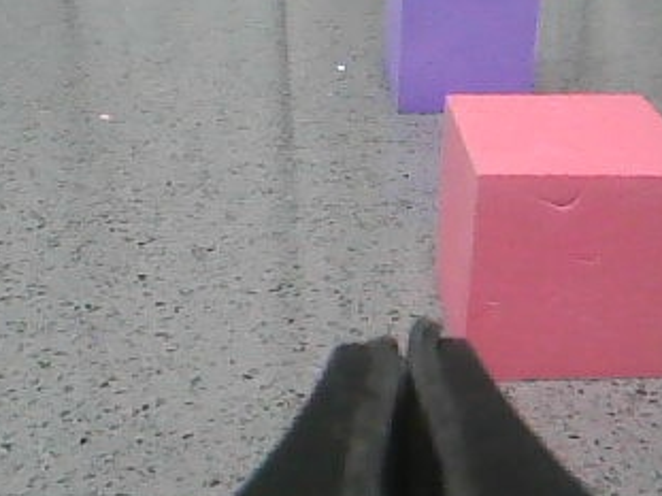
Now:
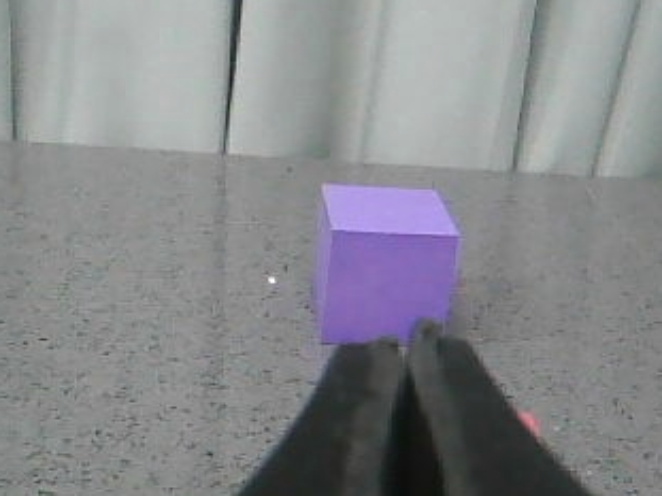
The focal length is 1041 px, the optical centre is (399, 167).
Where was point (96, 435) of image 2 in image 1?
[167, 188]
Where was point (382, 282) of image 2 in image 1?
[459, 39]
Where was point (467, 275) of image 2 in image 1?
[548, 57]
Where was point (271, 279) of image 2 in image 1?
[340, 67]
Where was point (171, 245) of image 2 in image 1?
[232, 47]
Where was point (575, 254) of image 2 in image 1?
out of view
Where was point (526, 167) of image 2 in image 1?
out of view
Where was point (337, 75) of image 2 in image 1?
out of view
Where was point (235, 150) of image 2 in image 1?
out of view
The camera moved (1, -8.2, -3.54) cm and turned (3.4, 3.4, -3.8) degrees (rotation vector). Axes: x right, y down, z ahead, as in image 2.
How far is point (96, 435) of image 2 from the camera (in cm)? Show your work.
Match in image 1: (167, 188)
Lens distortion: small
With the camera's turn undone = (167, 188) rotated by (-3.4, -3.4, 3.8) degrees = (98, 233)
Parallax in y = 233 - 435 = -202 px
Pixels from centre = 233 - 167 = 66 px
Depth = (focal length × move down - pixels from centre × move ahead) / parallax = (1041 × (-8.2) - 66 × (-3.54)) / (-202) = (-8536.2 - (-233.64)) / (-202) = -8302.56 / (-202) = 41.1 cm
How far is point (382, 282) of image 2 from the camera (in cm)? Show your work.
Match in image 1: (459, 39)
Lens distortion: small
With the camera's turn undone = (459, 39) rotated by (-3.4, -3.4, 3.8) degrees = (403, 104)
Parallax in y = 104 - 282 = -178 px
Pixels from centre = 104 - 167 = -63 px
Depth = (focal length × move down - pixels from centre × move ahead) / parallax = (1041 × (-8.2) - (-63) × (-3.54)) / (-178) = (-8536.2 - 223.02) / (-178) = -8759.22 / (-178) = 49.2 cm
